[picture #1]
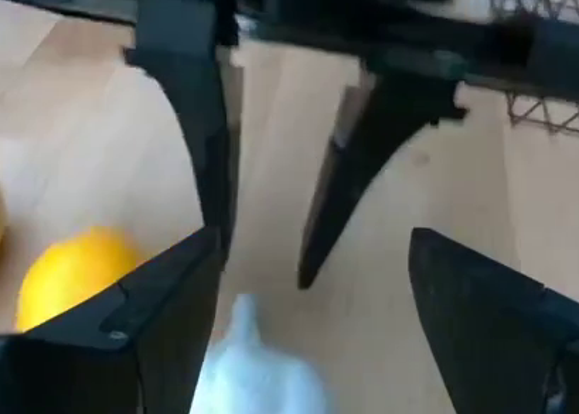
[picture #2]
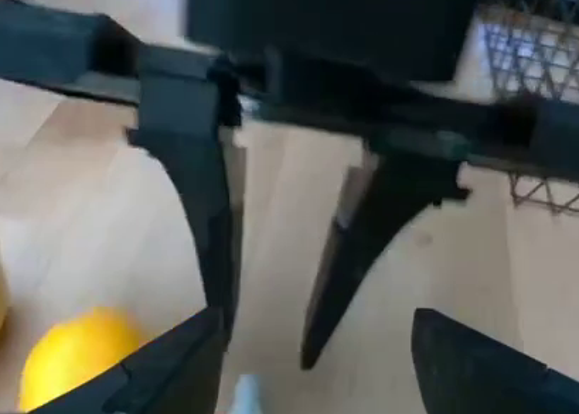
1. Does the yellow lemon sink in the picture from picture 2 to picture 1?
no
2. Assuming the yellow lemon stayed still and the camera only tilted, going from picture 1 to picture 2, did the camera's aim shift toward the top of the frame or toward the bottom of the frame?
toward the top of the frame
